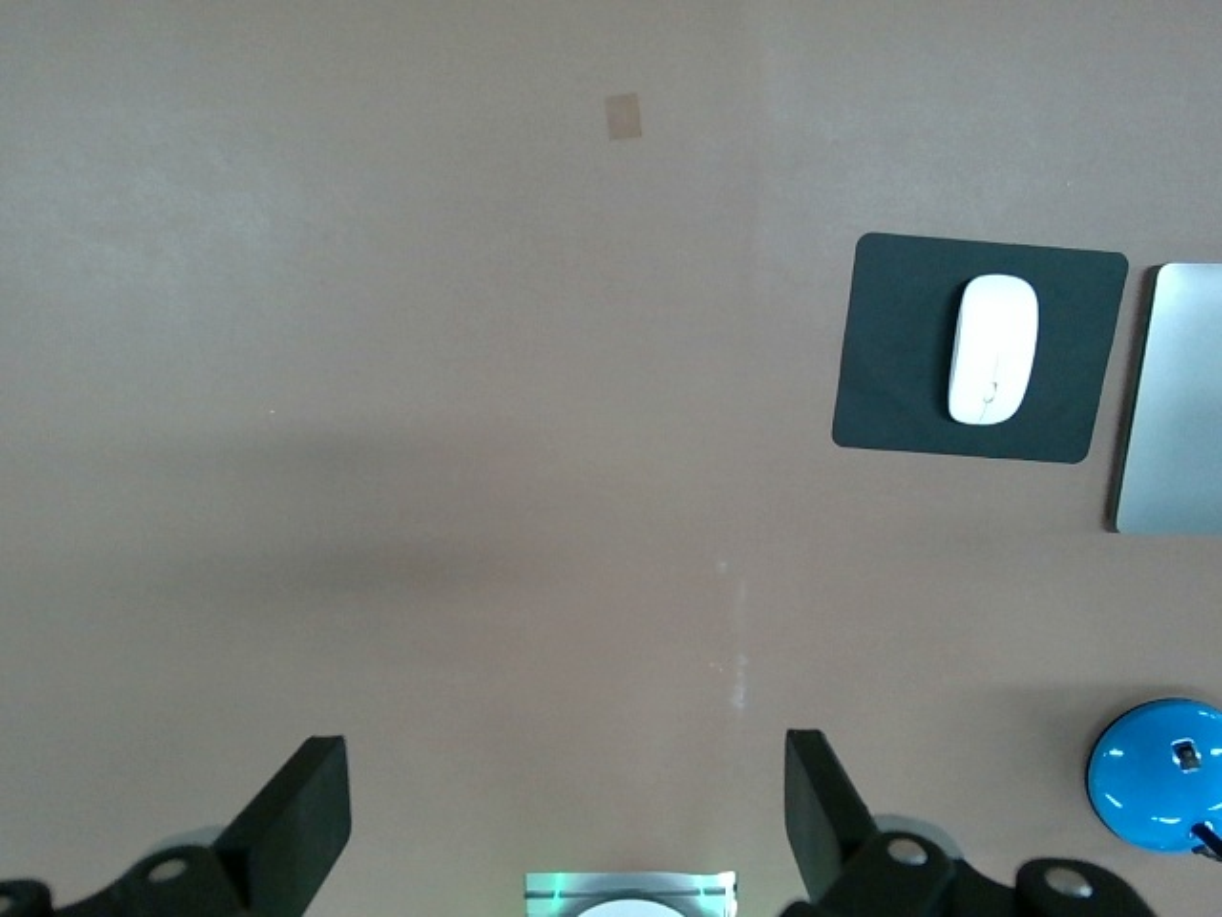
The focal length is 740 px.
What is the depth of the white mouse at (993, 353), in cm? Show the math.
Real size ≈ 11.1 cm
Edge pixels: (982, 424), (1006, 275)
Size in pixels = √((1006 − 982)² + (424 − 275)²) = 151 px
Distance from the camera = focal length × real size / size in pixels = 740 × 11.1 / 151 = 54.4 cm
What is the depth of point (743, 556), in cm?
60.3
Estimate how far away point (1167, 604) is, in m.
0.61
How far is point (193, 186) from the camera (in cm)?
53.7
